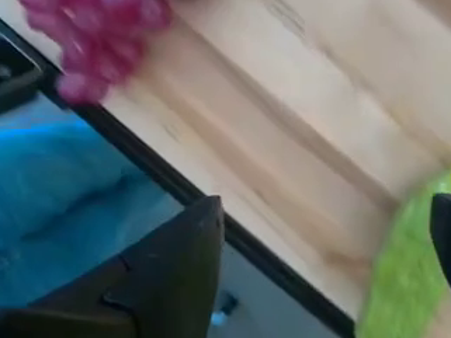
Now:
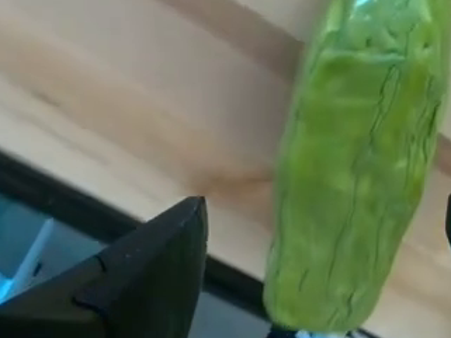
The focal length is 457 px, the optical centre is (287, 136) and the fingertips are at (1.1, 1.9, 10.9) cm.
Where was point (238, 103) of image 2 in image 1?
[361, 221]
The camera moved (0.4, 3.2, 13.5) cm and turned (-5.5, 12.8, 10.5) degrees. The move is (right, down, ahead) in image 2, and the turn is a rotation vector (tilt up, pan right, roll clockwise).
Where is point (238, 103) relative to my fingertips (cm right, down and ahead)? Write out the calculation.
Match in image 1: (361, 221)
Lens distortion: small
Corrected for the turn = (361, 221) rotated by (5.5, -12.8, -10.5) degrees = (268, 170)
Shift in y = 170 - 103 = 67 px
Pixels from centre = 170 - 136 = 34 px
Depth = (focal length × move down - pixels from centre × move ahead) / shift = (457 × 3.2 - 34 × 13.5) / 67 = (1462.4 - 459) / 67 = 1003.4 / 67 = 15.0 cm
Right of the camera = (x - centre x) × depth / focal length = (238 - 287) × 15.0 / 457 = -1.6 cm
Down from the camera = (y - centre y) × depth / focal length = (103 - 136) × 15.0 / 457 = -1.1 cm
Offset = (right, down, depth) - fingertips = (-1.6, -1.1, 15.0) - (1.1, 1.9, 10.9) = (-2.7, -3.0, 4.1) cm
Is that point where the fingertips would close? no
